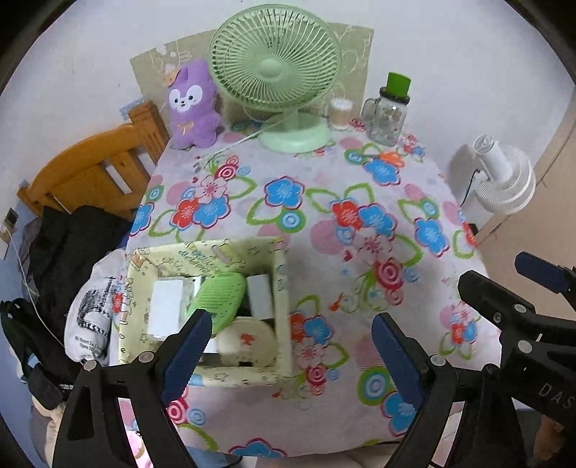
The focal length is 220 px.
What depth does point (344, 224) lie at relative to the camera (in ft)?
1.195

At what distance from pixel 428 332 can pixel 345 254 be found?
7.32 inches

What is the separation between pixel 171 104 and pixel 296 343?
1.852 feet

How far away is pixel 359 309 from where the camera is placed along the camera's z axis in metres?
0.298

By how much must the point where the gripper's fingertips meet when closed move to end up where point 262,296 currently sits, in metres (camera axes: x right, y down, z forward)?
(-0.032, 0.019, 0.128)

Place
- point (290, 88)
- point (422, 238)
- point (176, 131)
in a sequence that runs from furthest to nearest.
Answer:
point (176, 131) > point (422, 238) > point (290, 88)

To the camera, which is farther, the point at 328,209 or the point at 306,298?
the point at 328,209

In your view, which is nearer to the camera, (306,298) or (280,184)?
(306,298)

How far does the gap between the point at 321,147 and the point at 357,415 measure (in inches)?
20.33

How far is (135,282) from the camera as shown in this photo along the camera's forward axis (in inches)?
9.04

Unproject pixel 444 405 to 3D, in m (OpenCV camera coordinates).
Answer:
(0.048, 0.048, 0.043)

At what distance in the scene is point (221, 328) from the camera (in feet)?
0.732

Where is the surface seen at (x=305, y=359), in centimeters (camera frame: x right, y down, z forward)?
(2.0, 14.3, 26.8)

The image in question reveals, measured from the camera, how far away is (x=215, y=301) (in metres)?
0.252

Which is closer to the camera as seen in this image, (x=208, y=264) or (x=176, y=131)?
(x=208, y=264)

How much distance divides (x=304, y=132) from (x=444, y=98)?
48.5 centimetres

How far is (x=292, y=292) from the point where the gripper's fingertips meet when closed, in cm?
18.4

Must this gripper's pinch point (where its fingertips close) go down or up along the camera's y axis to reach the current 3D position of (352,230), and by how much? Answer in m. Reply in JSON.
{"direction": "up", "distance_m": 0.069}

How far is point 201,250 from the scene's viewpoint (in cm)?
24.7

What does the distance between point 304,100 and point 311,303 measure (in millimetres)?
344

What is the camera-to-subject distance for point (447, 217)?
37.0cm

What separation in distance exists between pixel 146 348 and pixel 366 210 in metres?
0.411

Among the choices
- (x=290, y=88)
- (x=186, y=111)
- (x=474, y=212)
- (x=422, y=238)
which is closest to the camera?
(x=290, y=88)

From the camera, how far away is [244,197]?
0.397m

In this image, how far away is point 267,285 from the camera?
266mm

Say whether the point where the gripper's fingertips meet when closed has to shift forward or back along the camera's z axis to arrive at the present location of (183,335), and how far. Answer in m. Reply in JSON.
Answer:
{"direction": "back", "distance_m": 0.045}

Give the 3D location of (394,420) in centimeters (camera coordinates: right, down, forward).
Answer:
(14.7, 23.9, 21.7)
